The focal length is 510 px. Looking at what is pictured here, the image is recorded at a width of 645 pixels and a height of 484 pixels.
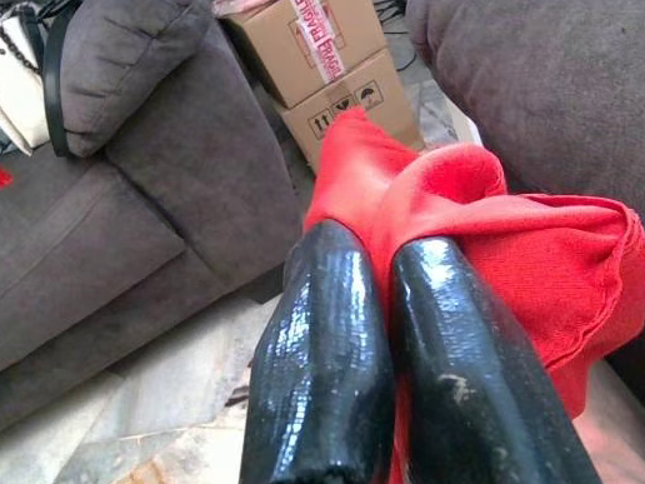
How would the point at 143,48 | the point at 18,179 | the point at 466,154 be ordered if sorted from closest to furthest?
the point at 466,154 → the point at 143,48 → the point at 18,179

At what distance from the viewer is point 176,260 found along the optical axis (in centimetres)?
81.4

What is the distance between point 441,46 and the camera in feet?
0.888

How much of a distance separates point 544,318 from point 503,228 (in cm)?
1.8

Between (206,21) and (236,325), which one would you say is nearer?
(206,21)

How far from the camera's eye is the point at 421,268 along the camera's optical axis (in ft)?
0.226

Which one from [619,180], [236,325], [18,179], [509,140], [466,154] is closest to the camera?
[466,154]

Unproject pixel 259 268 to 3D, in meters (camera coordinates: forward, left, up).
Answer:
(0.861, 0.108, -0.045)

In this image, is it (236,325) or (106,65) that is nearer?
(106,65)

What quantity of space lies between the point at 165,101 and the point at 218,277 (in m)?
0.307

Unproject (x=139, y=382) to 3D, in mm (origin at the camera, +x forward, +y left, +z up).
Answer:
(944, 346, -264)

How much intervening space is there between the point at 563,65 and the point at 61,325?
817 mm

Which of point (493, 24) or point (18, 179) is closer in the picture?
point (493, 24)

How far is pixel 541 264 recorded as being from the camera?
83 millimetres

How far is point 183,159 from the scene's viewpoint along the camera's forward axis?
28.56 inches

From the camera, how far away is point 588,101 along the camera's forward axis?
0.197 metres

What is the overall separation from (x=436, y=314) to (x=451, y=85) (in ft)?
0.773

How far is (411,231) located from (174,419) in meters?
0.876

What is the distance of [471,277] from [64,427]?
1085 mm

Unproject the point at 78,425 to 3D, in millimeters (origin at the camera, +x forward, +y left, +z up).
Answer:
(943, 462, -348)

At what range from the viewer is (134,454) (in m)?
0.842

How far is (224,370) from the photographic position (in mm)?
872

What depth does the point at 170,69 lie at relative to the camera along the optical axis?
0.639m
